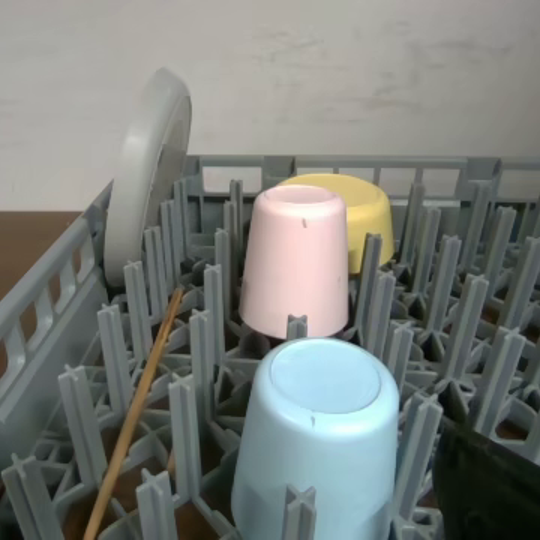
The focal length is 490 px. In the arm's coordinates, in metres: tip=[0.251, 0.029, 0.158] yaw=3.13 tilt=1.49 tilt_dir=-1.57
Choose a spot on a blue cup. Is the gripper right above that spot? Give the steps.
Blue cup: pixel (315, 435)
Spot straight below the gripper: below the picture
Gap right in the picture: about 0.038 m
Gap up in the picture: about 0.061 m
Picture right, in the arm's axes = (cos(yaw), sin(yaw)) = (cos(3.13), sin(3.13)) = (-1.000, 0.012)
Picture up, in the arm's axes = (-sin(yaw), cos(yaw)) = (-0.012, -1.000)
Move = gap right * picture right + gap up * picture up = 0.038 * (-1.000, 0.012) + 0.061 * (-0.012, -1.000) = (-0.039, -0.061) m
New position = tip + move = (0.251, 0.029) + (-0.039, -0.061) = (0.212, -0.032) m
Distance to move = sqrt((-0.039)^2 + (-0.061)^2) = 0.072 m
Lined up (within 0.02 m)? 0.072 >= 0.02, so no
